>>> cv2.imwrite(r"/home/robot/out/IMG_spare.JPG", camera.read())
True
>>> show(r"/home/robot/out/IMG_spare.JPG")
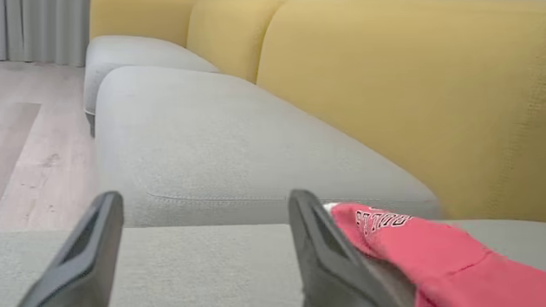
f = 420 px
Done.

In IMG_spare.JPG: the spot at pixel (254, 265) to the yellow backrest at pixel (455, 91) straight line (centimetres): 61.9
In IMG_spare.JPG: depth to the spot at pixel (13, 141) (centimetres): 148.2
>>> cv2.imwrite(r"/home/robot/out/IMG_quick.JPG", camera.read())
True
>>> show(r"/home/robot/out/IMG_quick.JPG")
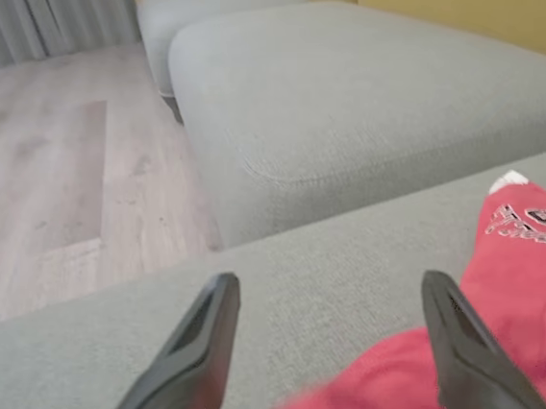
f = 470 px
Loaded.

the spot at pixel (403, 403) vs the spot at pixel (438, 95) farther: spot at pixel (438, 95)
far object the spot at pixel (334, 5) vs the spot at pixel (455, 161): spot at pixel (334, 5)
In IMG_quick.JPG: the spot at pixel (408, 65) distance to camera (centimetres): 67.6
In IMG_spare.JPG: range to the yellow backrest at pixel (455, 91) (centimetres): 83.2
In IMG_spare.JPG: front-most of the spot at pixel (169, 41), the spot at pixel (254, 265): spot at pixel (254, 265)
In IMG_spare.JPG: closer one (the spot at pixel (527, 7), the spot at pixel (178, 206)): spot at pixel (178, 206)
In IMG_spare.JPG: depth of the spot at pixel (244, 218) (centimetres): 60.1
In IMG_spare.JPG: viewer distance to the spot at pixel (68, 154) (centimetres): 147.0
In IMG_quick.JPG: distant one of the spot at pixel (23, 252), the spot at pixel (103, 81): spot at pixel (103, 81)
